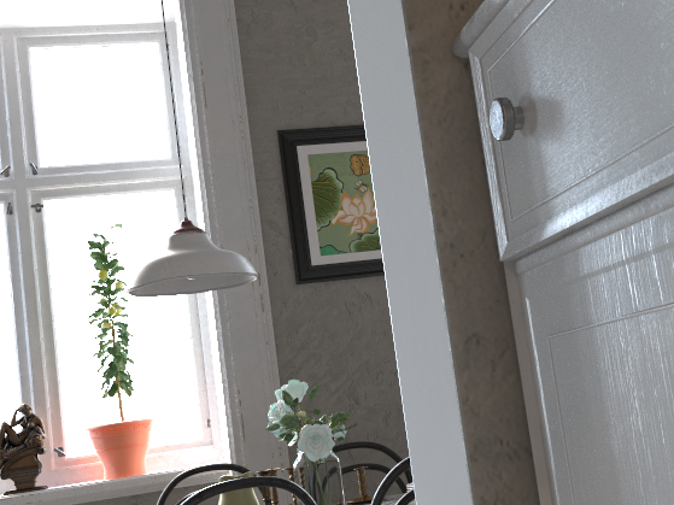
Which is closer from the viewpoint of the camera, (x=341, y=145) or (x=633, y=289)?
(x=633, y=289)

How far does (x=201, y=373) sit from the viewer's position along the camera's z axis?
14.6ft

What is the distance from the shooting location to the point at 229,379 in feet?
13.3

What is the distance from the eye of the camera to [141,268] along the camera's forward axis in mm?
3081

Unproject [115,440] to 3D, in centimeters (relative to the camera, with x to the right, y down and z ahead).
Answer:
(-82, 70, 412)

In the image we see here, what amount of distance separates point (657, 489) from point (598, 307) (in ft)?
0.36

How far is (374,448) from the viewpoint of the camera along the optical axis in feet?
13.0

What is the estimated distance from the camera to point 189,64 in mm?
4254

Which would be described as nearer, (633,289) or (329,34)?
(633,289)

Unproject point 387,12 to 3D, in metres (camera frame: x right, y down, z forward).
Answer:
(0.04, -0.19, 0.84)

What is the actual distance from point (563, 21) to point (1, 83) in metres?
4.23

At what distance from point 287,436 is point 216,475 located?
47.4 inches

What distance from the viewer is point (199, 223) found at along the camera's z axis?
4.40 meters

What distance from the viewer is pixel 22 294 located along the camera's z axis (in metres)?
4.37

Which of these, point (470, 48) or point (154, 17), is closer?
point (470, 48)

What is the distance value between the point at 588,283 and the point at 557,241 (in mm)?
46

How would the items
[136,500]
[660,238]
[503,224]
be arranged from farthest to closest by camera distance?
1. [136,500]
2. [503,224]
3. [660,238]

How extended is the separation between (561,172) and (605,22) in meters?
0.11

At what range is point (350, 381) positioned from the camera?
4.15m

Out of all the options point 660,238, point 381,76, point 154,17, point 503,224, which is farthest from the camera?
point 154,17

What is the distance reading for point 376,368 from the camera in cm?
418

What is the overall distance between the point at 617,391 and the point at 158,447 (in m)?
3.94

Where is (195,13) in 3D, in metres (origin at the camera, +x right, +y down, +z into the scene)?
(-0.55, -0.94, 4.26)
